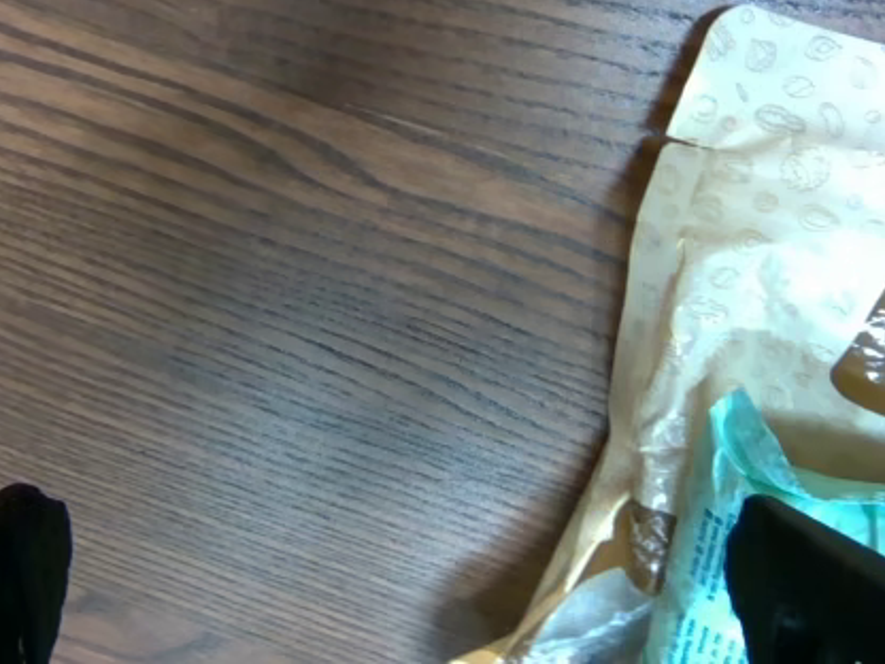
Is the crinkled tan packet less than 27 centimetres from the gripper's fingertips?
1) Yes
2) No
1

